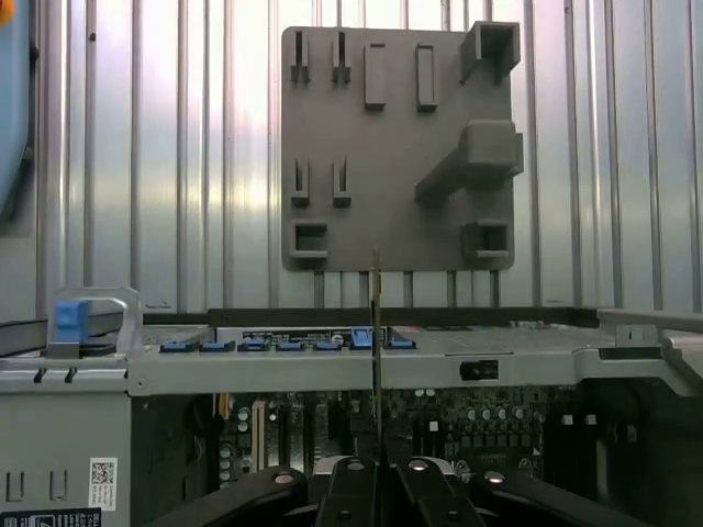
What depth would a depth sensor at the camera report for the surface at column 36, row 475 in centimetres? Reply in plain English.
Estimated at 20.7 centimetres.

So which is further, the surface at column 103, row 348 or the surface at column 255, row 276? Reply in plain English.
The surface at column 255, row 276, I'd say.

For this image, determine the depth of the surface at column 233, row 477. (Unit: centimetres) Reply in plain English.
Approximately 35.0 centimetres.

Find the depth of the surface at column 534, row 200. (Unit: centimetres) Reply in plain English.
39.9 centimetres from the camera.

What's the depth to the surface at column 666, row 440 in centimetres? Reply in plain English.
The depth is 29.8 centimetres.

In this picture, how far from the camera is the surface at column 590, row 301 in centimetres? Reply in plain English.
Close to 39.8 centimetres.

